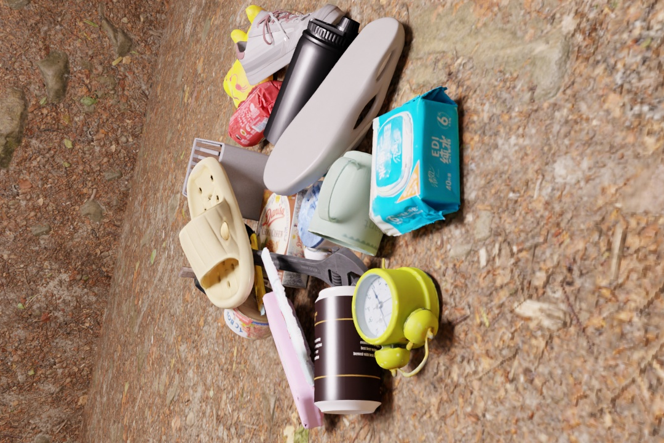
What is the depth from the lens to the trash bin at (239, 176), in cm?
104.1
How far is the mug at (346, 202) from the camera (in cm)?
63.7
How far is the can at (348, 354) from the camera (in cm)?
61.7
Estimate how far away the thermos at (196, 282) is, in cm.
101.5
